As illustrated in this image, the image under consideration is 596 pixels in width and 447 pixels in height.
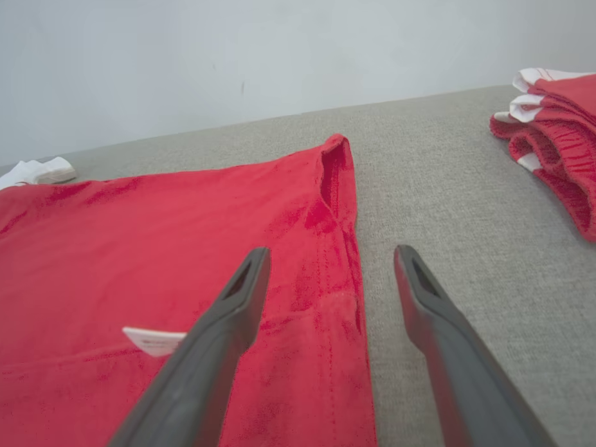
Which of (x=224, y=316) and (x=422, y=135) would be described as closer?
(x=224, y=316)

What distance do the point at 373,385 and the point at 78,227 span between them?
247 millimetres

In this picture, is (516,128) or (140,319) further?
(516,128)

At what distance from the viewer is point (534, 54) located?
0.465m

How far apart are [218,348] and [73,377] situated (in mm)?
128

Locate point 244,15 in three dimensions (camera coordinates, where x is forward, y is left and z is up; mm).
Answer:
(494, 77, 306)

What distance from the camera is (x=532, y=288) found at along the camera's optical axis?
0.131 metres

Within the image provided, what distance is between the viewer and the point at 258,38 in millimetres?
510

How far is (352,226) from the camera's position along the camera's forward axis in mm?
191

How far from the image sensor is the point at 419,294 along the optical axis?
3.29 inches

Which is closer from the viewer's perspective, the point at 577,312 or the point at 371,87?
the point at 577,312

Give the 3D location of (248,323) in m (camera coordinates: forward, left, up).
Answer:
(0.089, 0.014, -0.028)

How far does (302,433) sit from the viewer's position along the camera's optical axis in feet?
0.352

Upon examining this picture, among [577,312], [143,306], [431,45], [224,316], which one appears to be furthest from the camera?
[431,45]

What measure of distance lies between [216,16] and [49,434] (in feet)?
1.761

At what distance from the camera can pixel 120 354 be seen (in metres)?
0.160

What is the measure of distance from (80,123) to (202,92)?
0.779 ft

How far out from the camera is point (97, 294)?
7.78 inches

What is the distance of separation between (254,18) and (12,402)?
52.2 cm

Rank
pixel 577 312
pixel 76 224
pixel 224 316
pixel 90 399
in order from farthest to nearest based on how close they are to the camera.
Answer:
pixel 76 224
pixel 90 399
pixel 577 312
pixel 224 316

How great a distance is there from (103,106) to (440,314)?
0.681 metres

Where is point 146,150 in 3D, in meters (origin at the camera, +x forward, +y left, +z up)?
(0.366, 0.161, 0.078)

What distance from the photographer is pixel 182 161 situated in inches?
12.67
